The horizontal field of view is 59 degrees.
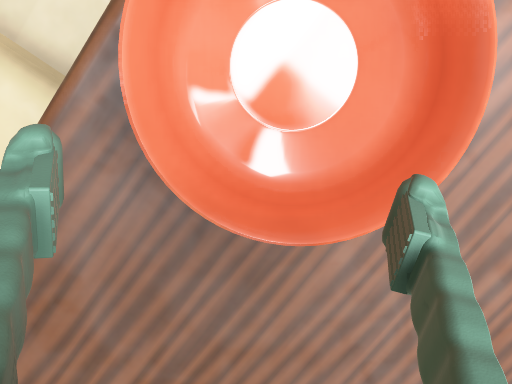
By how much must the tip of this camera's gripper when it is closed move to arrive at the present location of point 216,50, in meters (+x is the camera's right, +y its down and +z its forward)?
(-0.014, -0.081, 0.088)

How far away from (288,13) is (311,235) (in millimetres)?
130

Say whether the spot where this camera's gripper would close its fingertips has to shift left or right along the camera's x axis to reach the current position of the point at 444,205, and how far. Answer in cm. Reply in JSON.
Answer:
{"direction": "right", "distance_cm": 7.6}

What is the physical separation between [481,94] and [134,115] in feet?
0.570

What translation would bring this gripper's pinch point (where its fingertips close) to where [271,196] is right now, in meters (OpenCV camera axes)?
(0.018, 0.005, 0.098)

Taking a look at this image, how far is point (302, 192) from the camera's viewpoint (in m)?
0.279

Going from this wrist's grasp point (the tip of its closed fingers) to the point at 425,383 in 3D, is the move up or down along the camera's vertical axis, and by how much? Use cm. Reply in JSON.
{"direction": "down", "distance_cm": 5.1}

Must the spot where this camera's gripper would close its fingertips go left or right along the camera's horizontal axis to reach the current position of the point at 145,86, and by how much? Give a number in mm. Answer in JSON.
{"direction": "left", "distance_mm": 48}

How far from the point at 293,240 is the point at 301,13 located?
13.3 cm

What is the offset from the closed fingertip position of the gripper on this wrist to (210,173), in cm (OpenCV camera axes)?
(-1.8, -0.9, 8.7)

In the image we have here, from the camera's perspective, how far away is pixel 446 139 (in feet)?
0.806

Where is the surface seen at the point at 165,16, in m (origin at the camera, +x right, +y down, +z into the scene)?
(-0.047, -0.092, 0.238)

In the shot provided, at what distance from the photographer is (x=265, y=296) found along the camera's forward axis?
330 millimetres

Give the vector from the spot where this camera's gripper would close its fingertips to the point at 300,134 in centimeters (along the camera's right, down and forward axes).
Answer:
(3.7, -3.4, 11.0)

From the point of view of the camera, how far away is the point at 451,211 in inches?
12.57

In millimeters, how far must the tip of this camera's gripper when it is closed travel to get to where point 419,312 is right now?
80

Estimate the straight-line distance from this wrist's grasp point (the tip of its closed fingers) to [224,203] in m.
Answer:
0.076

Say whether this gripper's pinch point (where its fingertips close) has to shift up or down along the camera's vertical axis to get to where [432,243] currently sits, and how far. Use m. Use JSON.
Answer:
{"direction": "down", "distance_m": 0.018}

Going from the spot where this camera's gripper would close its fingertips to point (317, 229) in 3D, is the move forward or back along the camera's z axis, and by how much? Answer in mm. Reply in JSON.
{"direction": "forward", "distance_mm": 77}

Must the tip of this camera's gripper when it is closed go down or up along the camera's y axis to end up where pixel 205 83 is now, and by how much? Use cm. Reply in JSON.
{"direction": "up", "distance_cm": 6.2}
